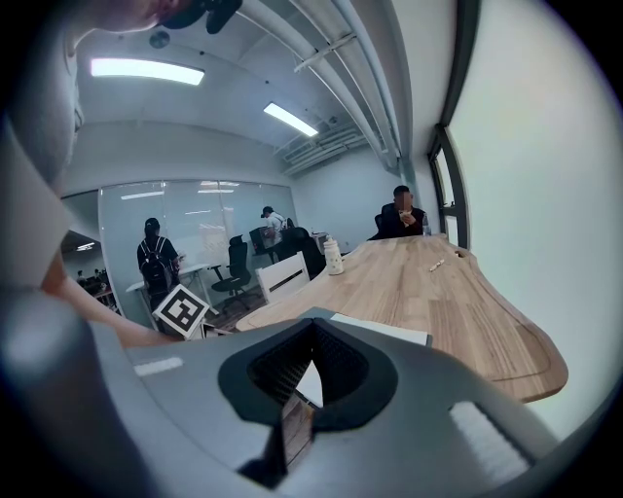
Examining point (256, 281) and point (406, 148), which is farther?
point (256, 281)

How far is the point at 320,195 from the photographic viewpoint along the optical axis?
385.5 cm

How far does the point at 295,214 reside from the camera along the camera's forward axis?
431.0 centimetres

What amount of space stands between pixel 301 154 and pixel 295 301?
147.31 inches

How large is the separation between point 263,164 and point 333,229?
97.21 inches

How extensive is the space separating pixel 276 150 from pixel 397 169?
9.199 ft

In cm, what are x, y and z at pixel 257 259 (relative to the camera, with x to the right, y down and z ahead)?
(-121.5, 28.3, 305.1)

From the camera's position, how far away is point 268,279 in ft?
2.236

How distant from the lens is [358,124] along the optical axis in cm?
127.2

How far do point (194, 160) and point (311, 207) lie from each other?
9.865 feet

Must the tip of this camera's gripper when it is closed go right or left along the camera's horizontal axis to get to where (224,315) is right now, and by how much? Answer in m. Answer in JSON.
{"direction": "left", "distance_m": 1.322}

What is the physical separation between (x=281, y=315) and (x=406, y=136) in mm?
2368

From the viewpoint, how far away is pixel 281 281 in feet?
2.607

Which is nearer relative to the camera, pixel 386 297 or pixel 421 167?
pixel 386 297

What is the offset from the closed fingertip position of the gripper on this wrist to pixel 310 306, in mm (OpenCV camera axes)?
(-5, 143, 347)

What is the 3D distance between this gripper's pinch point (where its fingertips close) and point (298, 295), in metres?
0.477

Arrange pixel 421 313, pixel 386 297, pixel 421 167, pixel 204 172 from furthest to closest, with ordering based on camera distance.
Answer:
pixel 204 172
pixel 421 167
pixel 386 297
pixel 421 313

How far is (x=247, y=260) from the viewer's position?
2863mm

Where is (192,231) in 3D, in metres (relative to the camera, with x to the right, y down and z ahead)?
(-2.082, -0.261, 2.093)

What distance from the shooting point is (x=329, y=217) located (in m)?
3.855

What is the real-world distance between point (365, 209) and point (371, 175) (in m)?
0.796

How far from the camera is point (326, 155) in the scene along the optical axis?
125.69 inches

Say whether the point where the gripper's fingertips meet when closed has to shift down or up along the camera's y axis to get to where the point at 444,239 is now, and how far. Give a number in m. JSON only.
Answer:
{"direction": "up", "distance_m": 0.098}

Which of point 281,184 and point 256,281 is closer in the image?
point 256,281

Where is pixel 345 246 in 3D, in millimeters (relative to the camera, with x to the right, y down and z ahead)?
(826, 10, 3790)

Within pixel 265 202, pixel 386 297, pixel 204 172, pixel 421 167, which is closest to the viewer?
pixel 386 297

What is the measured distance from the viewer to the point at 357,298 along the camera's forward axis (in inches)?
17.33
